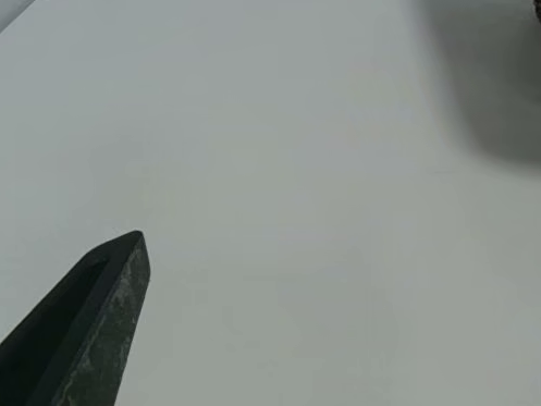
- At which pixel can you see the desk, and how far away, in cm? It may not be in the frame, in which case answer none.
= 303,198, 32.1 cm
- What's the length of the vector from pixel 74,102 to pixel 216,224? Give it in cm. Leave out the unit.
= 14.1
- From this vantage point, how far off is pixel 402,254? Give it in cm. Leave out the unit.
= 28.7
